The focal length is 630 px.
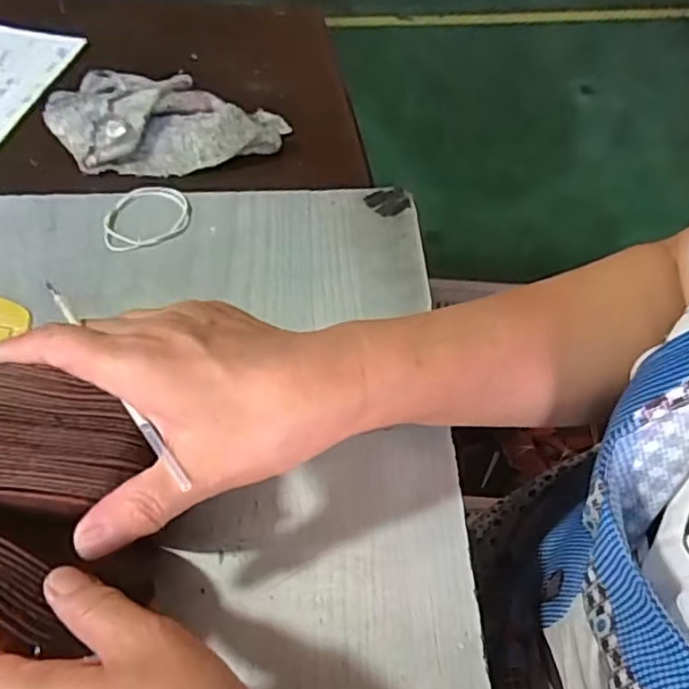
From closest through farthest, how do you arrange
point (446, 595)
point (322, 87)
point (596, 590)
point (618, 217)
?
point (596, 590), point (446, 595), point (322, 87), point (618, 217)

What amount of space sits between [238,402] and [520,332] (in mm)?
137

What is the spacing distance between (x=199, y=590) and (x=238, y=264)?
8.98 inches

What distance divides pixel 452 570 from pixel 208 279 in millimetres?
249

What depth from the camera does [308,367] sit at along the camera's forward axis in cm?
26.7

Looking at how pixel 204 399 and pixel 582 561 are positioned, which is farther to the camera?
pixel 582 561

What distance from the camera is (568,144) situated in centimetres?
186.3

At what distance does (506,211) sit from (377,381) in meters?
1.549

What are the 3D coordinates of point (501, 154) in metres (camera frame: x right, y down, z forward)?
(0.425, -0.470, 1.810)

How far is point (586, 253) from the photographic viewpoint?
1.708m

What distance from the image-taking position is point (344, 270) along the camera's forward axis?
438mm

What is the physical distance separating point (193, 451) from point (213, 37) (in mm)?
494

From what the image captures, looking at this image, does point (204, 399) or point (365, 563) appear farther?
point (365, 563)

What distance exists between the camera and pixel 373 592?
0.289 metres

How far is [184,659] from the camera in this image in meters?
0.196

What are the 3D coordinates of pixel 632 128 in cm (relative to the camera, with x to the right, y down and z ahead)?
(82.0, -57.2, 191.1)

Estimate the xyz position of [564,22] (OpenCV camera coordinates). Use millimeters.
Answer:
(742, -1009, 2343)

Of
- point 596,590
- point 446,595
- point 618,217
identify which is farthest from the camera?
point 618,217

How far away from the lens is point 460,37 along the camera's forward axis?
227.3cm

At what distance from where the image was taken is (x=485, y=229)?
5.551 feet

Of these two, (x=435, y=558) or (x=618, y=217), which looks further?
(x=618, y=217)

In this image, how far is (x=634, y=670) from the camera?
0.204 meters

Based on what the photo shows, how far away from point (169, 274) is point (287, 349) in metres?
0.189
